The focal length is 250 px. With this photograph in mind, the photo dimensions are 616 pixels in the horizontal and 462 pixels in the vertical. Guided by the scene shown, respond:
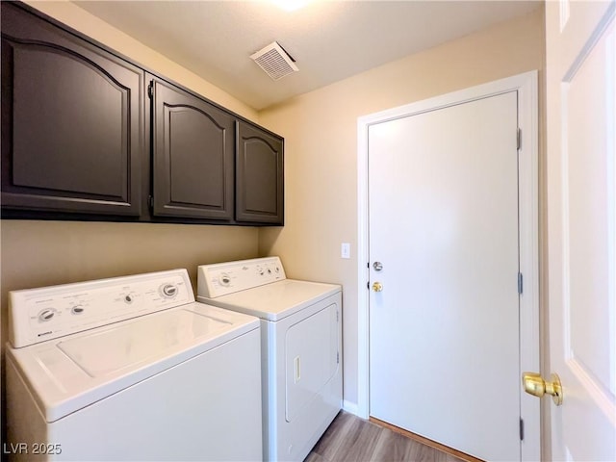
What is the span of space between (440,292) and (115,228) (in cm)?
200

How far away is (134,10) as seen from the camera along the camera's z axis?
129cm

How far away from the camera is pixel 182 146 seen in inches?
54.4

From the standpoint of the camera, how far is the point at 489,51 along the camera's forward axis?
142 centimetres

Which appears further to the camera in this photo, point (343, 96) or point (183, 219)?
point (343, 96)

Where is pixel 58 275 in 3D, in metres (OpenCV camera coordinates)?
(-1.23, 0.22, 1.21)

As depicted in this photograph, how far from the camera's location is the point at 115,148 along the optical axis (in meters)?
1.12

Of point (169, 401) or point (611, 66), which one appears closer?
point (611, 66)

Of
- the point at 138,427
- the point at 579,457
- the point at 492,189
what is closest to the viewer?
the point at 579,457

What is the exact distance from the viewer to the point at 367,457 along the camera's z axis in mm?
1479

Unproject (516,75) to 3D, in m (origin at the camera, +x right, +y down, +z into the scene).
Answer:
(1.13, -0.84, 1.33)

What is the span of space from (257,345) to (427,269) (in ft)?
3.73

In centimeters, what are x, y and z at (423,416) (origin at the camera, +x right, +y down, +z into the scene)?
(76, 121, 160)

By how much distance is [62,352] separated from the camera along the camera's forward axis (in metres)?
0.90

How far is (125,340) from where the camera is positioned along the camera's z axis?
101 centimetres

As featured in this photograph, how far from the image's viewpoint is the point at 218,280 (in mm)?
1646

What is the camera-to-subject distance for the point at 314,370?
1531mm

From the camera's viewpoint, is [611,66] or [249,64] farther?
[249,64]

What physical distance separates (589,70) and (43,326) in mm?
1798

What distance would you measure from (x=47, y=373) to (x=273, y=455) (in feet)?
3.44

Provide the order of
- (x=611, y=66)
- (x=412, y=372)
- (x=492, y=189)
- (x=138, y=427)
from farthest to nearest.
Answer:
(x=412, y=372), (x=492, y=189), (x=138, y=427), (x=611, y=66)

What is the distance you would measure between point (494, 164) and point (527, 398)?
1277mm

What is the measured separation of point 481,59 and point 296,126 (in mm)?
1320
